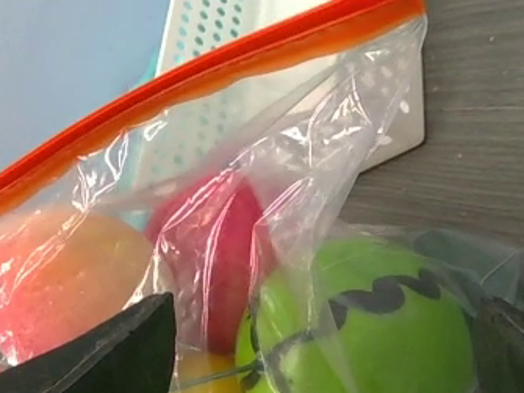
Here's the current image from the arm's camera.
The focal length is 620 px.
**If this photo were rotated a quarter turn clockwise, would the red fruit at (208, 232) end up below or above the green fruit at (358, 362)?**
above

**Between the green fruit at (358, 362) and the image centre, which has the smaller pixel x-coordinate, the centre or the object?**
the centre

